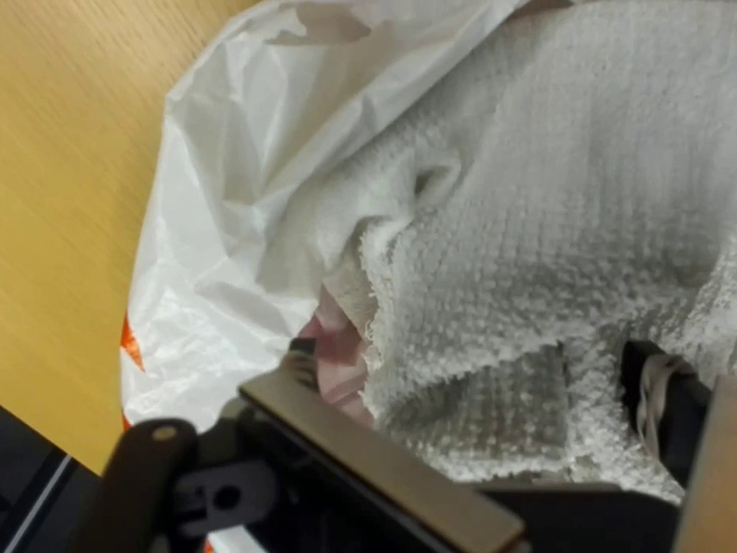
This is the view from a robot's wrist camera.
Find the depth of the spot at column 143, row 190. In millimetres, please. Somewhere near 283 millimetres.
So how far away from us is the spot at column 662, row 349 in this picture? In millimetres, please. The spot at column 662, row 349 sits about 160 millimetres away.
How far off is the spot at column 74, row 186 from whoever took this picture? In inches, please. Looks like 11.4 inches.
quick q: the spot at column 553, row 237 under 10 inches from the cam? yes
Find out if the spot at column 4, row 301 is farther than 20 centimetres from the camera yes
